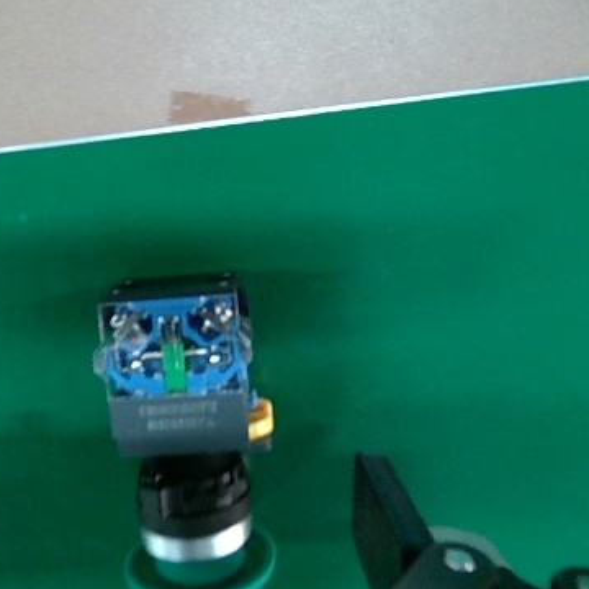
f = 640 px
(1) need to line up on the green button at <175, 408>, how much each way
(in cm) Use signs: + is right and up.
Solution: (0, 2)
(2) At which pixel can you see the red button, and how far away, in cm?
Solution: not in frame
